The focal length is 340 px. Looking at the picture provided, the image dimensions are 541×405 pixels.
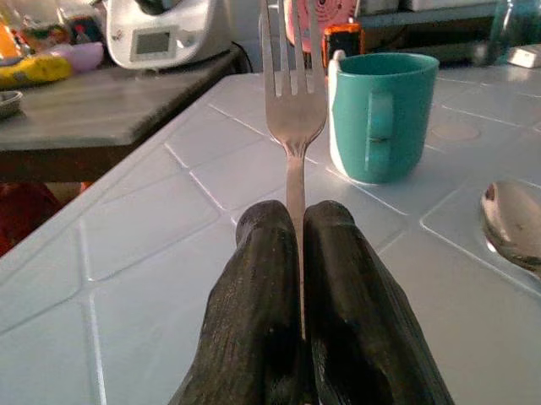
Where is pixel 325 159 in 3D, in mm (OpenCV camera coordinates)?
(53, -38, 331)

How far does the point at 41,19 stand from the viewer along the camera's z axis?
3.355 feet

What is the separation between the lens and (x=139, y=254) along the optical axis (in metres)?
0.241

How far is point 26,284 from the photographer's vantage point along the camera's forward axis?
0.227m

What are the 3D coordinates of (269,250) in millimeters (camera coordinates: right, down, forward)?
(0, 11, 71)

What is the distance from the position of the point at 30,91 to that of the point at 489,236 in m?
1.003

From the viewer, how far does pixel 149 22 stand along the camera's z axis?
804 millimetres

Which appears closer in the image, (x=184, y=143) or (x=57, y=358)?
(x=57, y=358)

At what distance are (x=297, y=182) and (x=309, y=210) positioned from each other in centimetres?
2.4

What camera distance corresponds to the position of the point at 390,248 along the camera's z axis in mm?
218

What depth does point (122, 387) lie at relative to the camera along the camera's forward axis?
15.9 centimetres

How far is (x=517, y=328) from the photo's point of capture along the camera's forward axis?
0.531 ft

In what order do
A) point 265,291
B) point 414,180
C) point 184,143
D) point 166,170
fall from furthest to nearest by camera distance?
point 184,143 > point 166,170 > point 414,180 > point 265,291

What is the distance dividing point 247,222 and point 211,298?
0.025 meters

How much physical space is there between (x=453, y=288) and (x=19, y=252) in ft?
0.981

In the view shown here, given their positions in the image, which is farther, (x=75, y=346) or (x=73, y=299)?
(x=73, y=299)

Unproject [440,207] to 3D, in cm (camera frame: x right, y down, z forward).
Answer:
(12.3, 0.6, 24.8)

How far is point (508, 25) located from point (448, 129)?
338 mm

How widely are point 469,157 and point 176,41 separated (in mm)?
695

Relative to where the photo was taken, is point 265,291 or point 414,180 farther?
point 414,180

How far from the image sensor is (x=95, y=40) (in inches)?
40.69

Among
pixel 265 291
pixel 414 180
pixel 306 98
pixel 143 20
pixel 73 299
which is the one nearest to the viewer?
pixel 265 291

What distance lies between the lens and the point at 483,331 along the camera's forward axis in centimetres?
16.3
